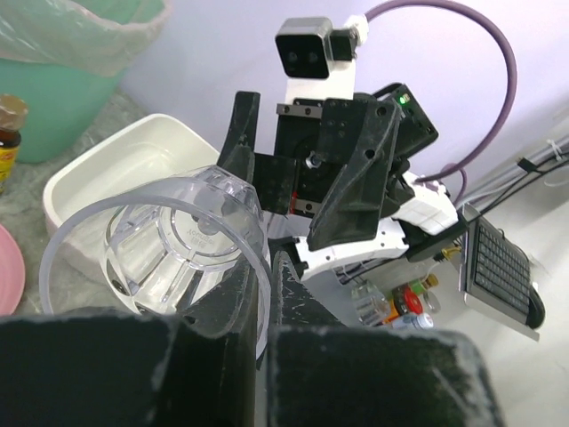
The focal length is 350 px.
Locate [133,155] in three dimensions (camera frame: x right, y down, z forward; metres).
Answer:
(-0.274, -0.111, 0.636)

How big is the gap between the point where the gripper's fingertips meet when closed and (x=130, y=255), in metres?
0.069

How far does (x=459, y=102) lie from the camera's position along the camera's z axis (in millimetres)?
688

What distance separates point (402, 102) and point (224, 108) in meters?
0.521

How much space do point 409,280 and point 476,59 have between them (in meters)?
0.512

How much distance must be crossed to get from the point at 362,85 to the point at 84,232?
2.184ft

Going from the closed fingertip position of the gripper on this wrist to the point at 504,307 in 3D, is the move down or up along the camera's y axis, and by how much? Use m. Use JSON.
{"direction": "down", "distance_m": 0.167}

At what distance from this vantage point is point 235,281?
105 mm

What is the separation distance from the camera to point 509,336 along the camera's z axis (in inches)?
40.88

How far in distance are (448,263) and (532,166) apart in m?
0.341

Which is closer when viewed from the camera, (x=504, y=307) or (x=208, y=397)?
(x=208, y=397)

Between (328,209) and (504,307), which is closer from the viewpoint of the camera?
(328,209)

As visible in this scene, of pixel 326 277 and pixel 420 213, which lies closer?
pixel 420 213

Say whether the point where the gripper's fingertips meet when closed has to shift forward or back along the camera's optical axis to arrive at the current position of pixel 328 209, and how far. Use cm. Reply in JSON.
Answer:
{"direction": "forward", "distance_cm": 6.9}

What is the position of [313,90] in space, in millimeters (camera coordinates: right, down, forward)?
(25, -105, 291)

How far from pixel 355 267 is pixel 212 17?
2.101 feet

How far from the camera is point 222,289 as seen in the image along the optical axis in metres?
0.098

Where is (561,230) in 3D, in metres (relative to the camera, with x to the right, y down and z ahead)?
(0.681, 0.037, 0.842)

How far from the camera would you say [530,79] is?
64.6cm

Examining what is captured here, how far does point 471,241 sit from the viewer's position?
64.9cm

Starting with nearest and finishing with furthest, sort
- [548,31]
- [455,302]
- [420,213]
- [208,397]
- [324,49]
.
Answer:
[208,397]
[324,49]
[420,213]
[548,31]
[455,302]

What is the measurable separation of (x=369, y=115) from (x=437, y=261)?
2.098 feet

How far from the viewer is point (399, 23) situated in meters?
0.623

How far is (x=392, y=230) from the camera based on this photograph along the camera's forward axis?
582mm

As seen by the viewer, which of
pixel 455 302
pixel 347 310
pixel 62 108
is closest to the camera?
pixel 62 108

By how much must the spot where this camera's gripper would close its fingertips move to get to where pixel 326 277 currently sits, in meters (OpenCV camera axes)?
(0.115, 0.139, 0.726)

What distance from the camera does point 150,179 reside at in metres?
0.645
